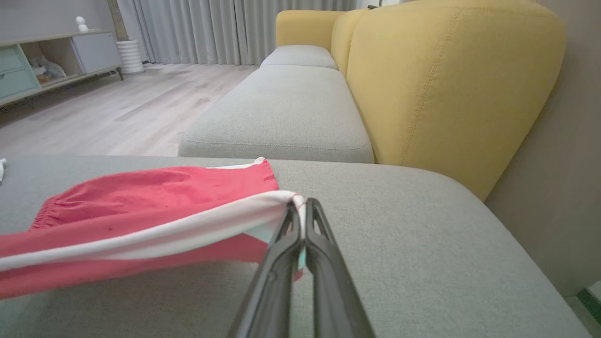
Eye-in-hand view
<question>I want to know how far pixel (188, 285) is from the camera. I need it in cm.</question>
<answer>24.6 cm</answer>
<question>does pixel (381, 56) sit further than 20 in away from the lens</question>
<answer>yes</answer>
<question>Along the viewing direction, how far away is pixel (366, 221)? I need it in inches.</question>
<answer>13.1 in</answer>
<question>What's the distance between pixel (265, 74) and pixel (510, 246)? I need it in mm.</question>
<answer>1207 mm</answer>
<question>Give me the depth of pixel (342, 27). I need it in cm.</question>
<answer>167.4 cm</answer>
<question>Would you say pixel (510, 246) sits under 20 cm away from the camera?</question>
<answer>no</answer>
